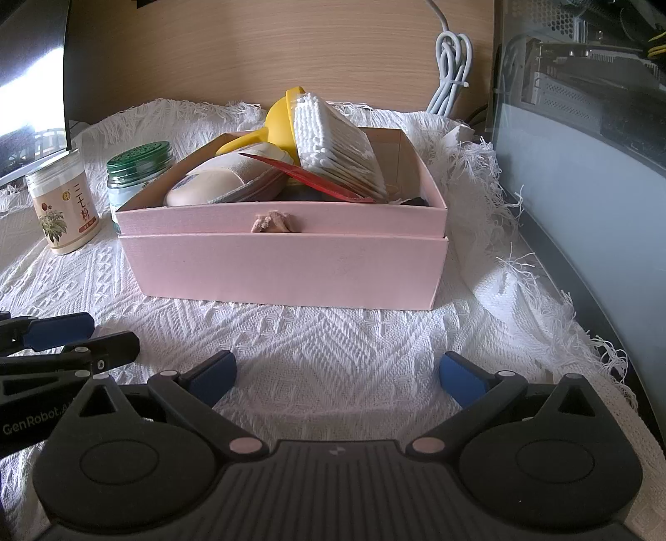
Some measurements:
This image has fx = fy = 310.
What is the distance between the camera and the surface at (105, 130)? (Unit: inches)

About 13.8 inches.

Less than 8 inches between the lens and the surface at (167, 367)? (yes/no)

Yes.

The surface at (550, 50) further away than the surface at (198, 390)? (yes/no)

Yes.

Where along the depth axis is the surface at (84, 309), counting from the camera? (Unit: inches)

About 7.3 inches.

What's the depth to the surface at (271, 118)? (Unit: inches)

About 9.9 inches.

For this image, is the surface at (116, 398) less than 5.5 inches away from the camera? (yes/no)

Yes.

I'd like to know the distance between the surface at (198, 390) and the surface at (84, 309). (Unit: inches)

About 6.9 inches.

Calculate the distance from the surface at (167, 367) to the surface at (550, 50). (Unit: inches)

About 17.0 inches.

